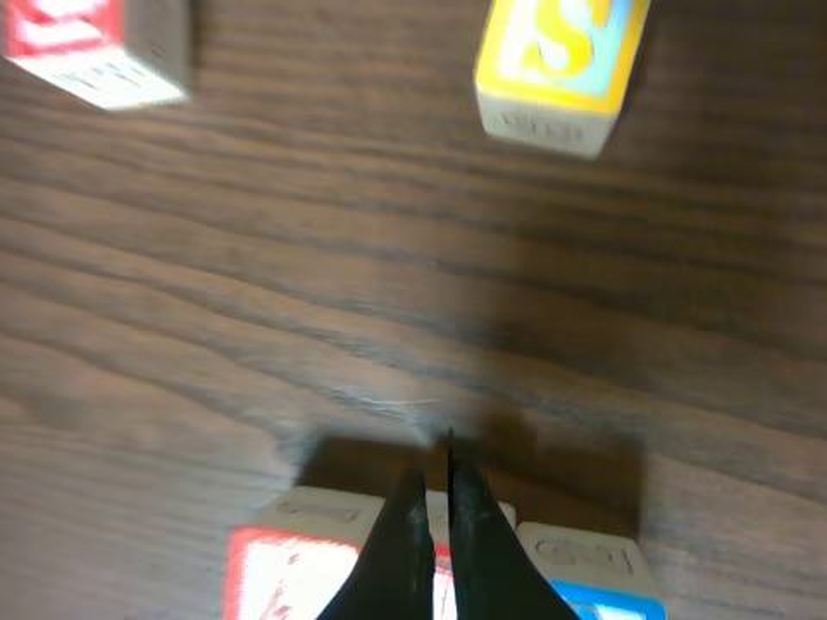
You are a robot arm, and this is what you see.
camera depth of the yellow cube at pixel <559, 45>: 11.1 cm
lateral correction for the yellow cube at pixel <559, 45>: 2.7 cm to the right
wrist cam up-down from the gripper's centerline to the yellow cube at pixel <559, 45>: 7.3 cm up
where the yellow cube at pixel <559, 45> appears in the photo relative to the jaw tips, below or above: above
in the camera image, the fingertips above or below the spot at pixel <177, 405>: below
